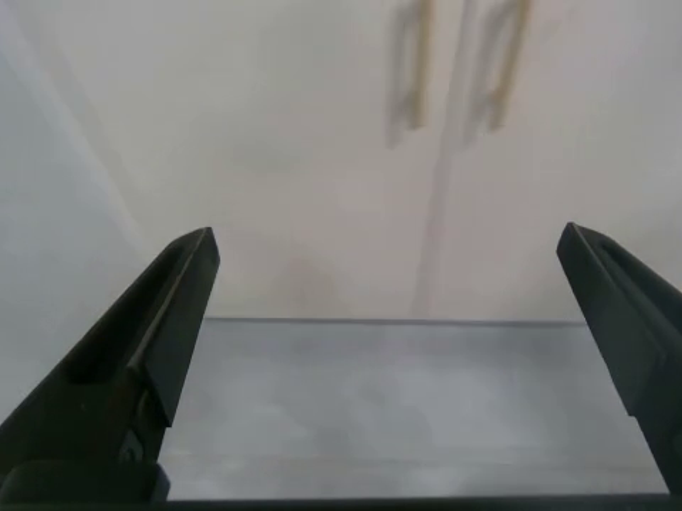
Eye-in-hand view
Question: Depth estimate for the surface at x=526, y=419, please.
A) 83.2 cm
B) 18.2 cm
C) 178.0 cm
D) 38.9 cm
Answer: A

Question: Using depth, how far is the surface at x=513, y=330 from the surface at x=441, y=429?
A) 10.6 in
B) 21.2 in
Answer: A

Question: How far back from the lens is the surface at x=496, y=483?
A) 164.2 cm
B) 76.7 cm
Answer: B

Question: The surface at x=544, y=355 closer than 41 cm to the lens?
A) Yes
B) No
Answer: B

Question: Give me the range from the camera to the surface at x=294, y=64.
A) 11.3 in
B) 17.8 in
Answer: B

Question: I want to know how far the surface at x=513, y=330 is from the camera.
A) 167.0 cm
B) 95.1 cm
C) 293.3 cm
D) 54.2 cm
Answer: B

